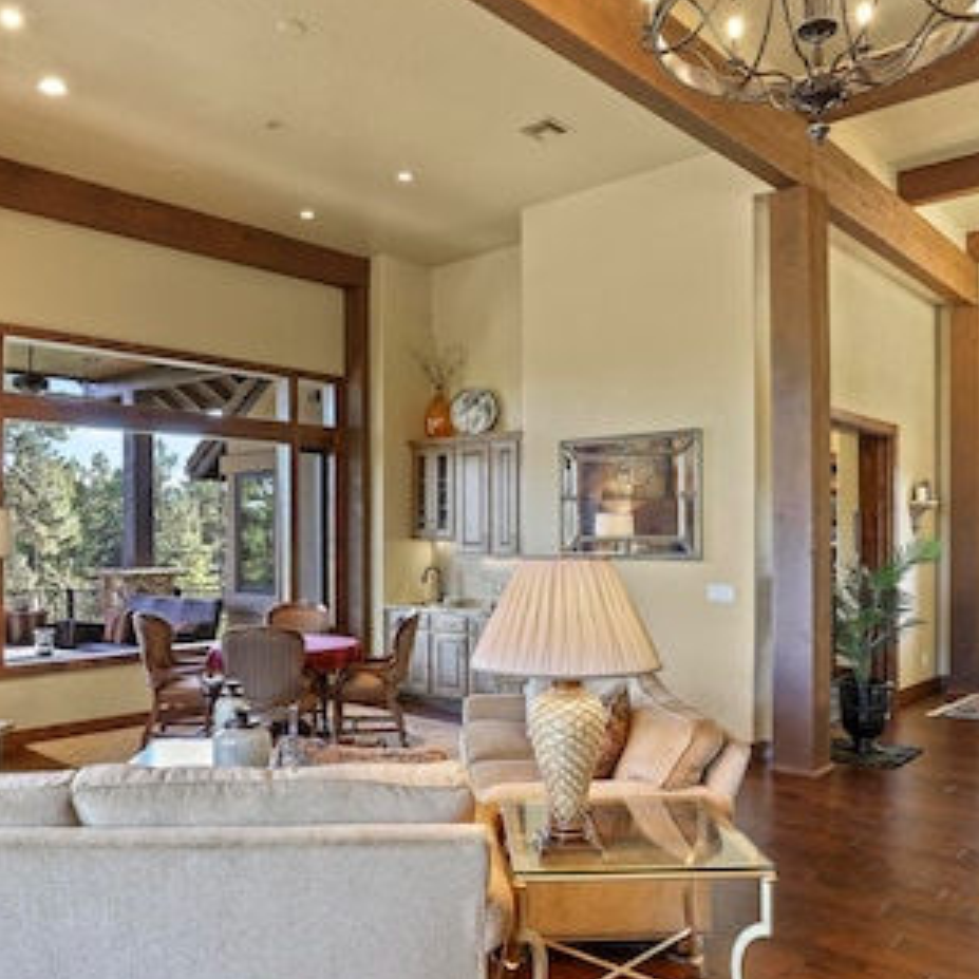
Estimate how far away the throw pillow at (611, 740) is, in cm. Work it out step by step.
Edge pixels: (622, 689), (607, 779)
Physical span ≈ 33.9 cm
Apparent span = sqrt((622 - 607)^2 + (779 - 689)^2) = 91 px
Focal length ≈ 950 px
Distance from the camera = focal length * physical span / apparent span = 950 * 33.9 / 91 = 353.9 cm
